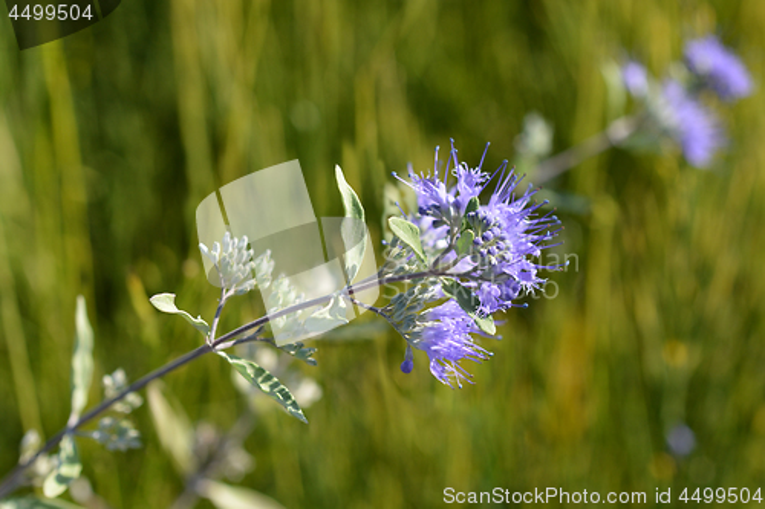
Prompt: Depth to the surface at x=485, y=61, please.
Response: 23.8 cm

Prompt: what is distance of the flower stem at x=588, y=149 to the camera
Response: 21.6 cm

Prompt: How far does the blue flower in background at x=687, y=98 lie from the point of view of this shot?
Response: 21.2 cm

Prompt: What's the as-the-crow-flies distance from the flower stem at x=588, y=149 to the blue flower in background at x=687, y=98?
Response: 3.1 cm

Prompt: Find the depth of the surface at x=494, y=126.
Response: 23.3 cm

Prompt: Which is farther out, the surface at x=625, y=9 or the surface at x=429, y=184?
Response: the surface at x=625, y=9

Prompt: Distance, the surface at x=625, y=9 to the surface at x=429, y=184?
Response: 18.3 cm

